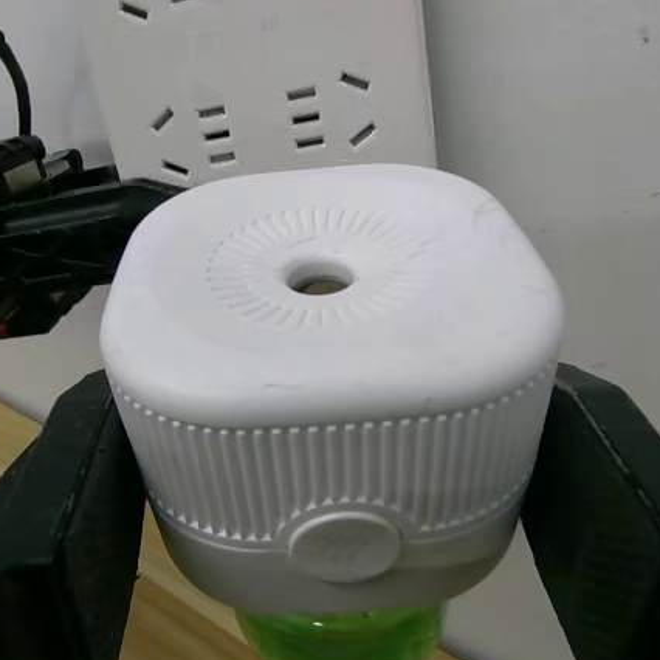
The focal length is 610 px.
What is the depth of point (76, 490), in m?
0.07
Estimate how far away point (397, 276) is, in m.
0.08
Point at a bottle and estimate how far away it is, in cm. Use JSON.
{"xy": [354, 646], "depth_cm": 8.5}
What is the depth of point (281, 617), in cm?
8.2
